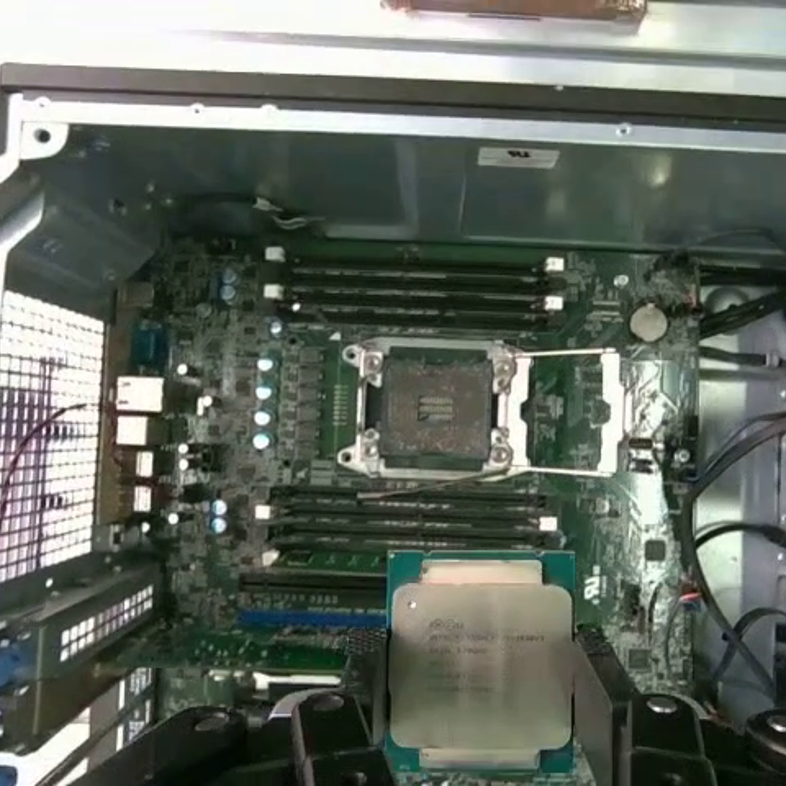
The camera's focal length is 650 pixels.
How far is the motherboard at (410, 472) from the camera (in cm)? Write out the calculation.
True size: about 28.3 cm
Edges: (148, 476), (680, 468)
Size in pixels = sqrt((680 - 148)^2 + (476 - 468)^2) = 532 px
Depth = focal length * true size / size in pixels = 650 * 28.3 / 532 = 34.6 cm
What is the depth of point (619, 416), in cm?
30.6
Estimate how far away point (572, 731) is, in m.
0.152
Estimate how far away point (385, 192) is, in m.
0.282
